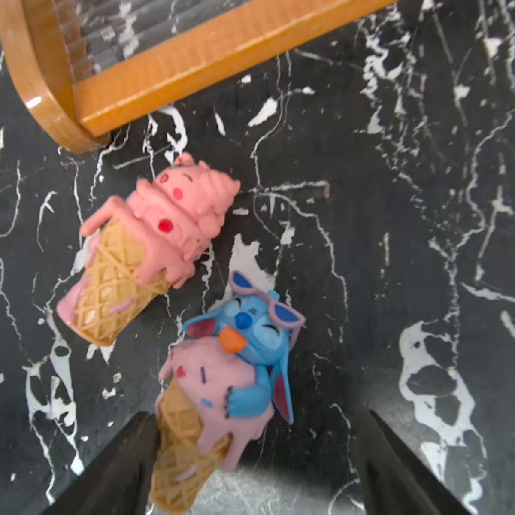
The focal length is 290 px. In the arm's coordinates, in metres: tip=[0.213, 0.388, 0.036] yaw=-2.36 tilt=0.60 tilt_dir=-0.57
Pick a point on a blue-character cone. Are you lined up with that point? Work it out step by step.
Blue-character cone: pixel (222, 383)
Spot straight below the gripper: (258, 425)
Gap right in the picture ~ -0.009 m
Gap up in the picture ~ 0.016 m
Picture right, in the arm's axes = (cos(yaw), sin(yaw)) = (cos(-2.36), sin(-2.36)) = (-0.710, -0.704)
Picture up, in the arm's axes = (-sin(yaw), cos(yaw)) = (0.704, -0.710)
Move = gap right * picture right + gap up * picture up = -0.009 * (-0.710, -0.704) + 0.016 * (0.704, -0.710) = (0.018, -0.005) m
New position = tip + move = (0.213, 0.388) + (0.018, -0.005) = (0.231, 0.383) m
Distance to move = sqrt(0.018**2 + (-0.005)**2) = 0.019 m
Lined up (within 0.02 m)? 0.019 < 0.02, so yes
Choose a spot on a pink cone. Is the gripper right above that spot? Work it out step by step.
Pink cone: pixel (151, 250)
Spot straight below the gripper: (258, 425)
Gap right in the picture ~ -0.034 m
Gap up in the picture ~ 0.054 m
Picture right, in the arm's axes = (cos(yaw), sin(yaw)) = (cos(-2.36), sin(-2.36)) = (-0.710, -0.704)
Picture up, in the arm's axes = (-sin(yaw), cos(yaw)) = (0.704, -0.710)
Move = gap right * picture right + gap up * picture up = -0.034 * (-0.710, -0.704) + 0.054 * (0.704, -0.710) = (0.062, -0.014) m
New position = tip + move = (0.213, 0.388) + (0.062, -0.014) = (0.275, 0.374) m
Distance to move = sqrt(0.062**2 + (-0.014)**2) = 0.064 m
Lined up (within 0.02 m)? 0.064 >= 0.02, so no
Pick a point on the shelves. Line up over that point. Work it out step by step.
Shelves: pixel (168, 62)
Spot straight below the gripper: (258, 425)
Gap right in the picture ~ -0.036 m
Gap up in the picture ~ 0.124 m
Picture right, in the arm's axes = (cos(yaw), sin(yaw)) = (cos(-2.36), sin(-2.36)) = (-0.710, -0.704)
Picture up, in the arm's axes = (-sin(yaw), cos(yaw)) = (0.704, -0.710)
Move = gap right * picture right + gap up * picture up = -0.036 * (-0.710, -0.704) + 0.124 * (0.704, -0.710) = (0.113, -0.063) m
New position = tip + move = (0.213, 0.388) + (0.113, -0.063) = (0.326, 0.325) m
Distance to move = sqrt(0.113**2 + (-0.063)**2) = 0.129 m
Already lined up (within 0.02 m)? 0.129 >= 0.02, so no
